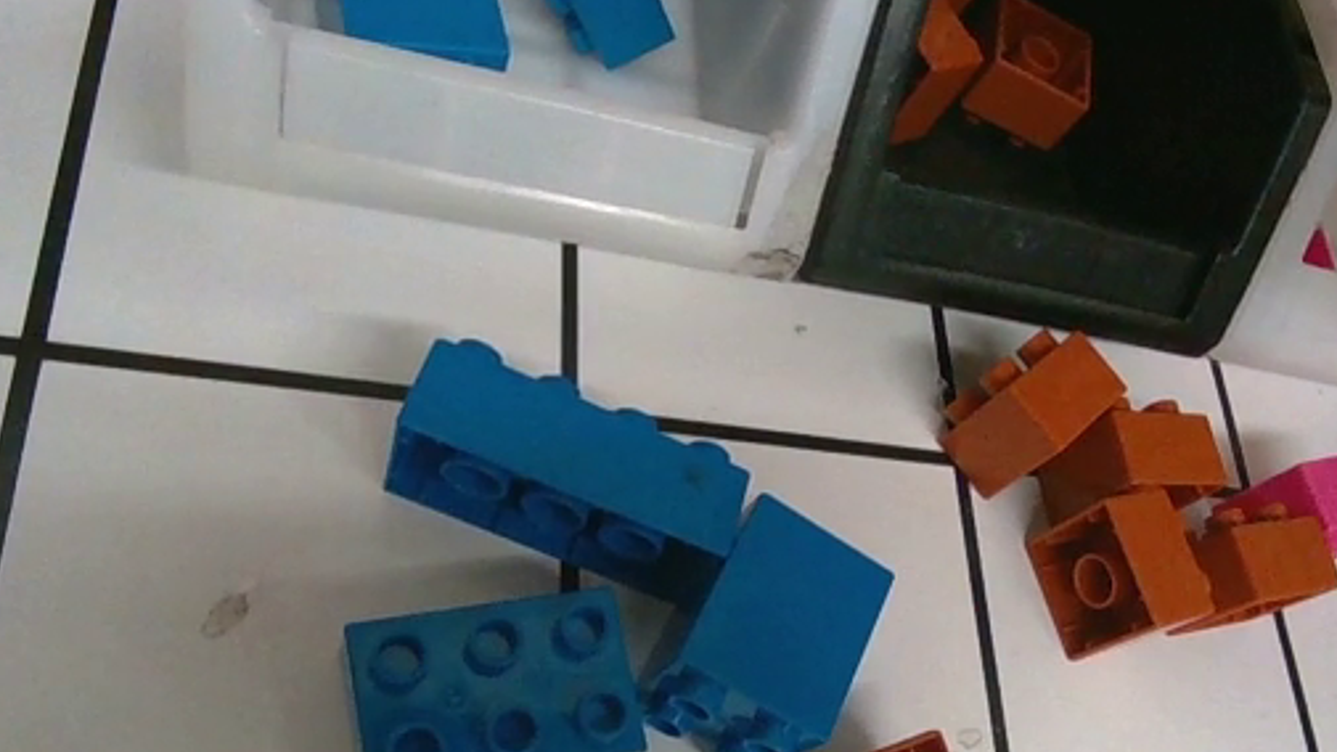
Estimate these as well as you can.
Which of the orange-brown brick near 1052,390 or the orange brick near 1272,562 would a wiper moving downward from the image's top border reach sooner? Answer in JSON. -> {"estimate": "the orange-brown brick"}
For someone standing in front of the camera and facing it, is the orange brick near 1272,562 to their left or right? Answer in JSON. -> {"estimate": "left"}
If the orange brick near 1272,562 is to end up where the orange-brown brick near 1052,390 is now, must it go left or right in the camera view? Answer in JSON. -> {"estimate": "left"}
